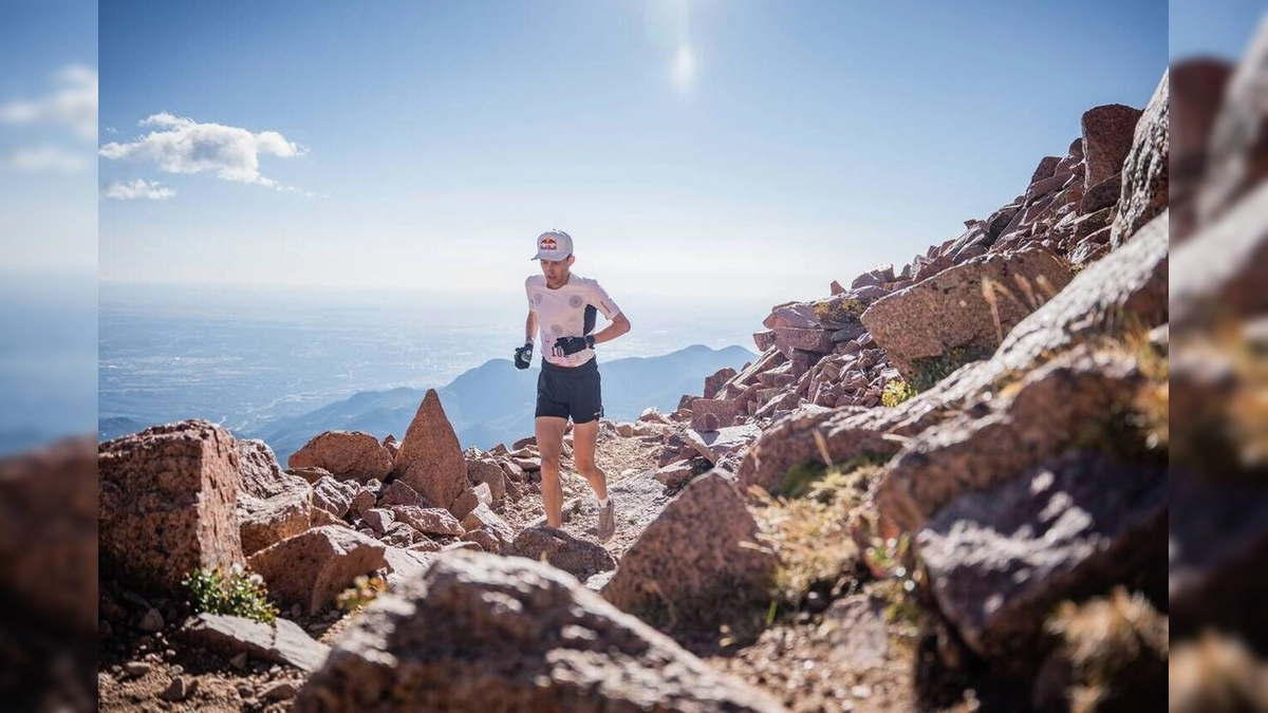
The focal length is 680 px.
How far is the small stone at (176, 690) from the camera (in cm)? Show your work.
Opposite edges: (159, 697), (197, 681)
Physical size ≈ 26.3 cm
Size in pixels = sqrt((197 - 159)^2 + (697 - 681)^2) = 41 px
Depth = focal length * physical size / size in pixels = 680 * 26.3 / 41 = 436.2 cm
